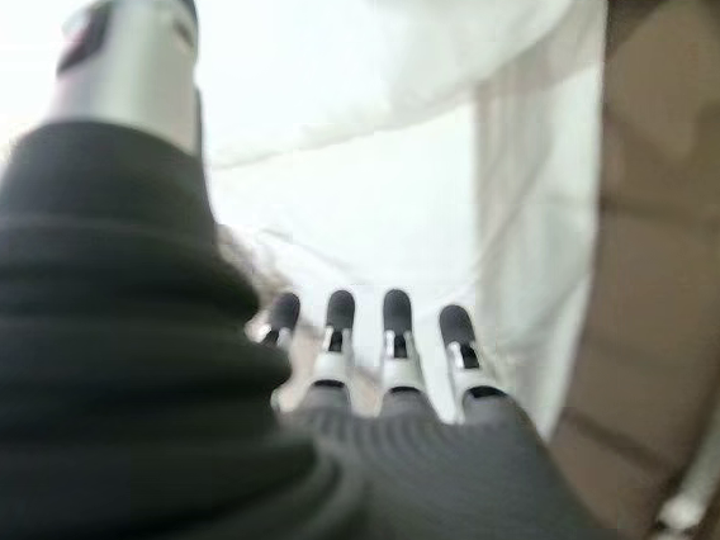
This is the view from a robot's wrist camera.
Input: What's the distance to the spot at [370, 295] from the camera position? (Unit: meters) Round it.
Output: ~0.60 m
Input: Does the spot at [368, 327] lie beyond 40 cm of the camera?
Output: yes
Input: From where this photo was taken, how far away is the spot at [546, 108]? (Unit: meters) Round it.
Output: ~0.41 m
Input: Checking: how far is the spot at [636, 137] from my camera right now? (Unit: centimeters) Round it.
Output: ~40 cm
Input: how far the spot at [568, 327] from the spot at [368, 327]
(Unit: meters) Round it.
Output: ~0.28 m
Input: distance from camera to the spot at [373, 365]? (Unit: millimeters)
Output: ~698 mm
